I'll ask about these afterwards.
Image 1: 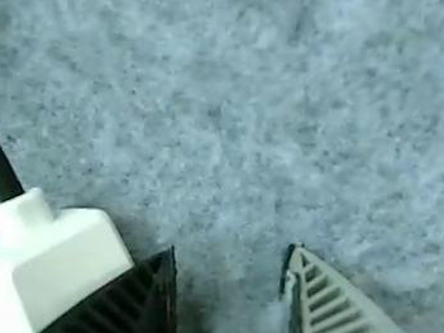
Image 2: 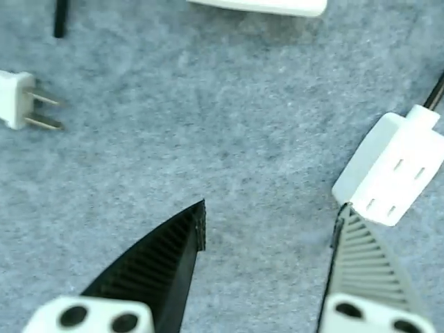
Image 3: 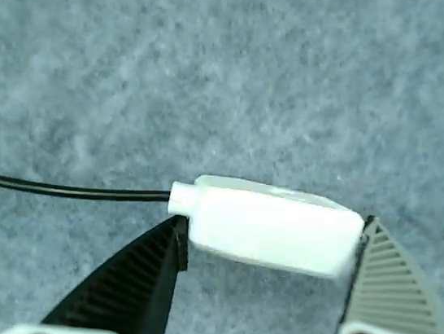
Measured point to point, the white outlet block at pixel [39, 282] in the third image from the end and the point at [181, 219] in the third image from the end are 3.2 centimeters apart.
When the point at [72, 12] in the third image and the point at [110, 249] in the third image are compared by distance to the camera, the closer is the point at [72, 12] in the third image.
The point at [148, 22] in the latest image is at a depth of 10.5 centimeters.
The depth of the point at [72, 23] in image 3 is 10.4 centimeters.
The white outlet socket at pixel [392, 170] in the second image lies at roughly 13.7 centimeters from the camera.
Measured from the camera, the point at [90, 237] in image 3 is 13.7 centimeters away.
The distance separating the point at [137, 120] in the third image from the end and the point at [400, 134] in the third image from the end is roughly 5.0 centimeters.
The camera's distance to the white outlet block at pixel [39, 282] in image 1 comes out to 10.3 centimeters.
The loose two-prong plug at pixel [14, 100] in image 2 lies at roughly 13.1 centimeters from the camera.
